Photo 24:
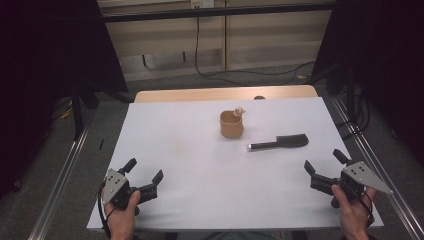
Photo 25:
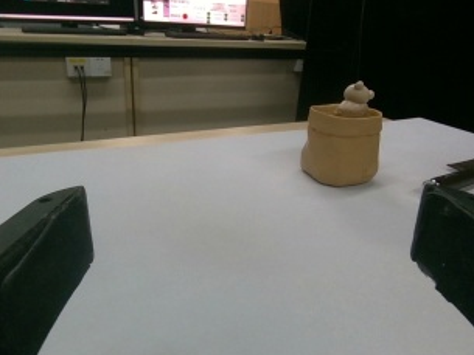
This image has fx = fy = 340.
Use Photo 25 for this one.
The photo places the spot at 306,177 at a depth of 390 millimetres.
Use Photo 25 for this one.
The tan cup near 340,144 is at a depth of 353 millimetres.
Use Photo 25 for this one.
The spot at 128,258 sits 241 millimetres from the camera.
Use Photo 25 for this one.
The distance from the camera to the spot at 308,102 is 1523 millimetres.
